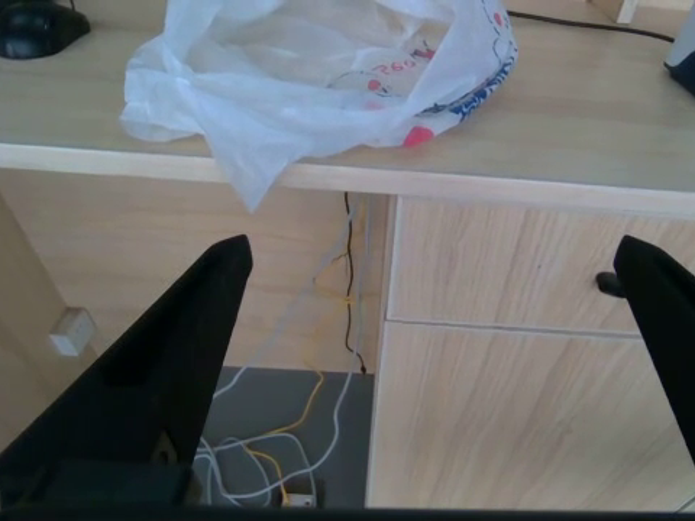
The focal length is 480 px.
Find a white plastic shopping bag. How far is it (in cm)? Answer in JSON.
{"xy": [352, 70], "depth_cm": 42.8}
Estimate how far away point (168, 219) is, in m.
0.928
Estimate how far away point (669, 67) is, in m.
0.477
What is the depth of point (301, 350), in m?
1.197
